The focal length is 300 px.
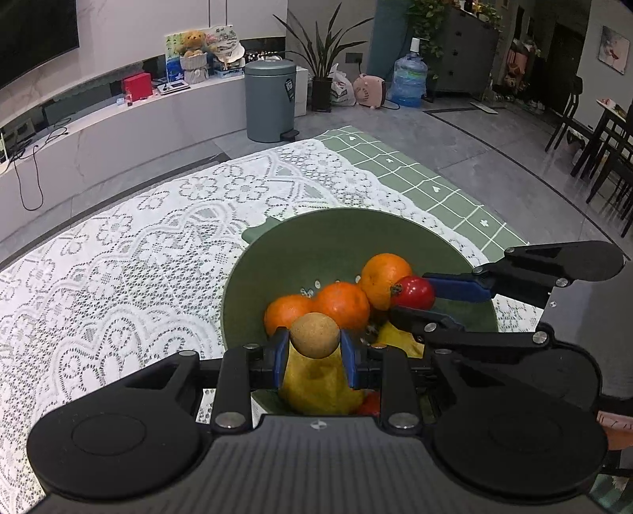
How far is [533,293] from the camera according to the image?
13.2cm

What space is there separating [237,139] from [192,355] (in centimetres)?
151.7

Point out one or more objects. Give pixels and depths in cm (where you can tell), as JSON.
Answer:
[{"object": "grey pedal bin", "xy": [270, 101], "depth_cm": 122.3}, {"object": "green gridded mat", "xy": [435, 186], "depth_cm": 45.0}, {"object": "yellow pear-like fruit", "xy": [316, 379], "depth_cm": 17.4}, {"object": "rough skin", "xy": [315, 335], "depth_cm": 14.5}, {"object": "white lace tablecloth", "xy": [118, 257]}, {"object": "deep olive-green plastic colander bowl", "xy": [316, 237], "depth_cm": 25.8}]

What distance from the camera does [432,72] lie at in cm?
197.9

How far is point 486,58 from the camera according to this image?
2214 mm

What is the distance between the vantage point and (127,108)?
1.003m

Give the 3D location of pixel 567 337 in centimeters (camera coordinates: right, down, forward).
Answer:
(10.5, 3.1, 8.9)

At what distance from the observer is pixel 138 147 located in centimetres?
114.7

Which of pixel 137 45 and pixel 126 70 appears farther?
pixel 126 70

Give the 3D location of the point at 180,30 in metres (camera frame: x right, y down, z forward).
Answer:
(-0.717, -1.220, 1.051)

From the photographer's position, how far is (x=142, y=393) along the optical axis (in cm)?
6.3

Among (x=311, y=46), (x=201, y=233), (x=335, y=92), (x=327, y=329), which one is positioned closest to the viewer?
(x=327, y=329)

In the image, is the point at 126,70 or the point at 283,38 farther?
the point at 283,38

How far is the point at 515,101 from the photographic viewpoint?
3223 millimetres

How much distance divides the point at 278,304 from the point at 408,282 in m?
0.102

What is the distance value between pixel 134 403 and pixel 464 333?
13.8cm

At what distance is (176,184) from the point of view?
16.02 inches

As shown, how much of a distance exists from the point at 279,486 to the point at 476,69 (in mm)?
3455
